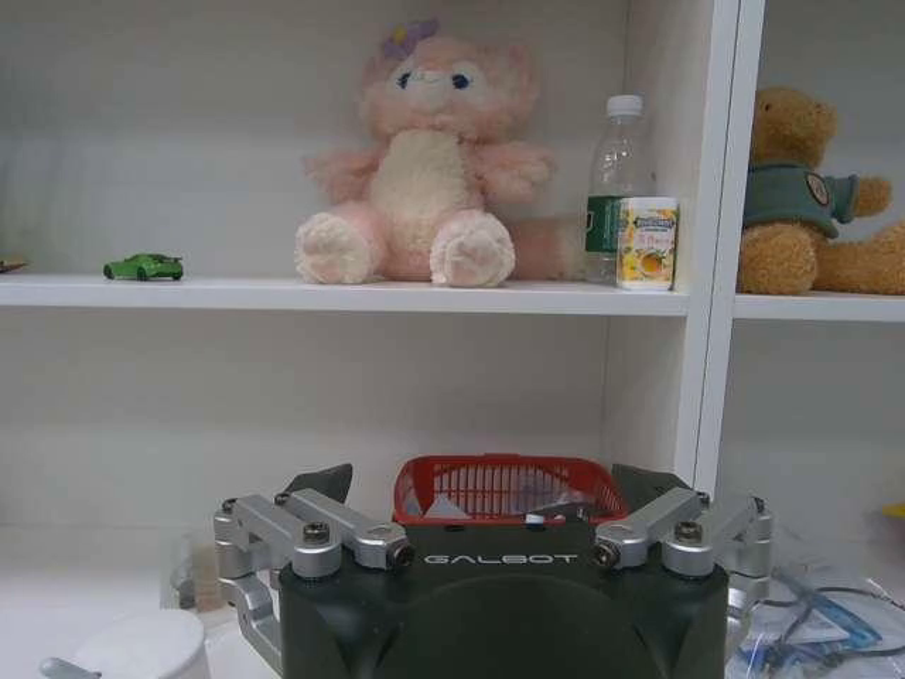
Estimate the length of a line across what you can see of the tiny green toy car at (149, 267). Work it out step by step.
Actual size: about 7.7 cm
Endpoints: (103, 267), (181, 267)
Size in the image = 181 - 103 = 78 px
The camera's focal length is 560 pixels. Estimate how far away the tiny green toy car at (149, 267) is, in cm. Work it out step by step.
Depth = focal length * actual size / size in the image = 560 * 7.7 / 78 = 55.3 cm
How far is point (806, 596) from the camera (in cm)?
57.6
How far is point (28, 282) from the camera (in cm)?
49.0
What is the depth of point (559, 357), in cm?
71.3
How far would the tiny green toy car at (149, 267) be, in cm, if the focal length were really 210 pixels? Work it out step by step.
Depth = focal length * actual size / size in the image = 210 * 7.7 / 78 = 20.7 cm
